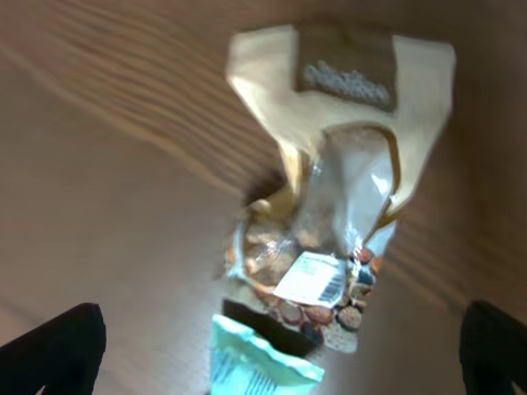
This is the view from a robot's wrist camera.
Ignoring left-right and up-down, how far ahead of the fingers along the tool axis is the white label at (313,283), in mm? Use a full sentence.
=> In the gripper's forward direction, the gap from the tips to the white label at (313,283) measures 122 mm.
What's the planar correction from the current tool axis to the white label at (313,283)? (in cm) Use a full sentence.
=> The alignment correction needed for the white label at (313,283) in the gripper frame is 3.8 cm to the right and 8.7 cm down.
